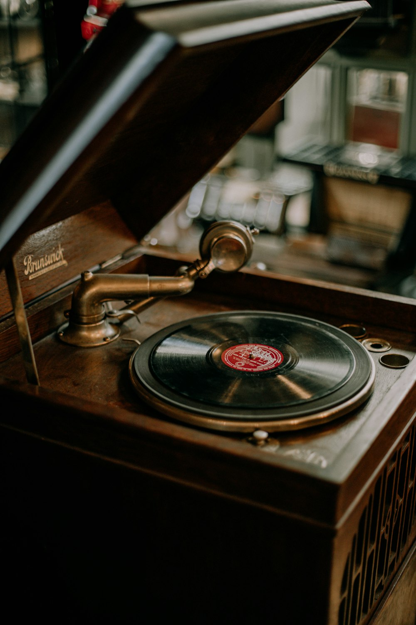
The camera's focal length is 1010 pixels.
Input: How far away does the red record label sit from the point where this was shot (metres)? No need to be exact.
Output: 1.3m.
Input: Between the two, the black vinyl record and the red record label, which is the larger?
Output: The black vinyl record.
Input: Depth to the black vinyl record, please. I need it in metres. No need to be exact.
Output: 1.3m.
